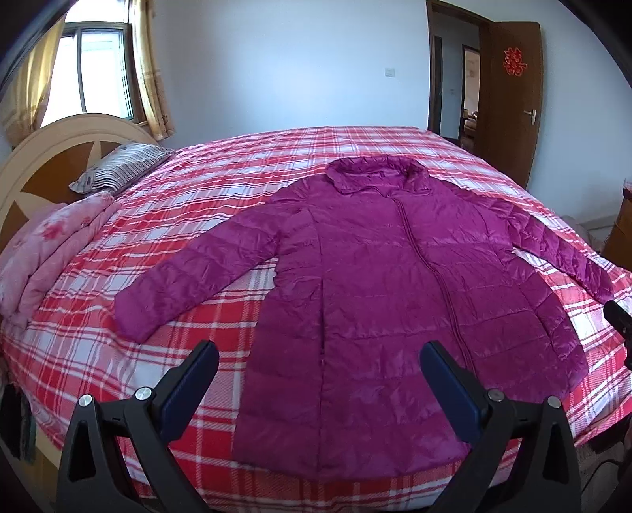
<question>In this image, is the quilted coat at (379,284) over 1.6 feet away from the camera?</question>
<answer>No</answer>
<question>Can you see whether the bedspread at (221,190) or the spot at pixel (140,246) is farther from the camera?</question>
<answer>Probably the bedspread at (221,190).</answer>
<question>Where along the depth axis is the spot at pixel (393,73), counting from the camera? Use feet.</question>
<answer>The spot at pixel (393,73) sits about 5.6 feet away.</answer>
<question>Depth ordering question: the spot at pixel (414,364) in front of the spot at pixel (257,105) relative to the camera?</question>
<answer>Yes</answer>
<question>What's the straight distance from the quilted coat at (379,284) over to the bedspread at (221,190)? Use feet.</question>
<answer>Estimated: 1.7 feet.</answer>
